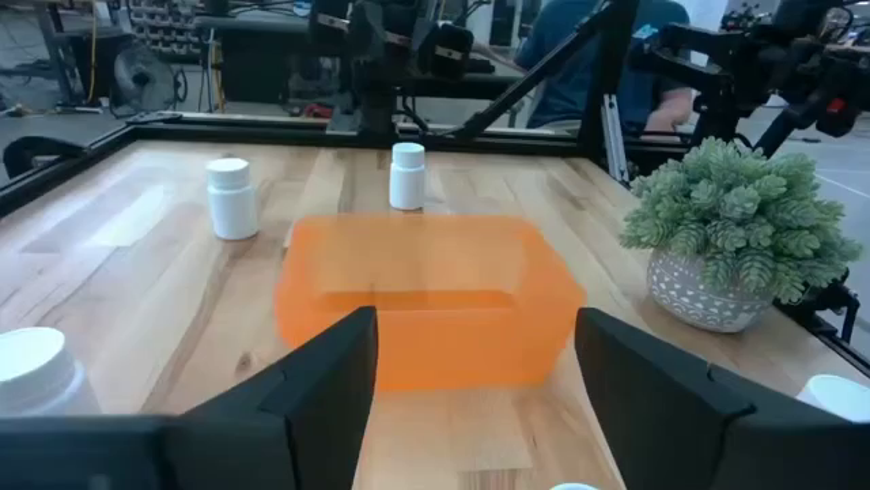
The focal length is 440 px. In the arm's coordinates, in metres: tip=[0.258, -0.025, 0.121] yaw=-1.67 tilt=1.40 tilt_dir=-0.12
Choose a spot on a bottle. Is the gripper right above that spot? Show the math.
Bottle: pixel (231, 189)
Spot straight below the gripper: below the picture
Gap right in the picture ≈ -0.195 m
Gap up in the picture ≈ 0.298 m
Picture right, in the arm's axes = (cos(yaw), sin(yaw)) = (cos(-1.67), sin(-1.67)) = (-0.099, -0.995)
Picture up, in the arm's axes = (-sin(yaw), cos(yaw)) = (0.995, -0.099)
Move = gap right × picture right + gap up × picture up = -0.195 × (-0.099, -0.995) + 0.298 × (0.995, -0.099) = (0.316, 0.165) m
New position = tip + move = (0.258, -0.025) + (0.316, 0.165) = (0.574, 0.140) m
Length of the move = √(0.316² + 0.165²) = 0.356 m
Lined up (within 0.02 m)? 0.356 ≥ 0.02, so no
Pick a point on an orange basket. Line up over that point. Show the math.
Orange basket: pixel (476, 294)
Spot straight below the gripper: below the picture
Gap right in the picture ≈ 0.035 m
Gap up in the picture ≈ 0.221 m
Picture right, in the arm's axes = (cos(yaw), sin(yaw)) = (cos(-1.67), sin(-1.67)) = (-0.099, -0.995)
Picture up, in the arm's axes = (-sin(yaw), cos(yaw)) = (0.995, -0.099)
Move = gap right × picture right + gap up × picture up = 0.035 × (-0.099, -0.995) + 0.221 × (0.995, -0.099) = (0.216, -0.057) m
New position = tip + move = (0.258, -0.025) + (0.216, -0.057) = (0.474, -0.082) m
Length of the move = √(0.216² + (-0.057)²) = 0.223 m
Lined up before moving (within 0.02 m)? 0.223 ≥ 0.02, so no
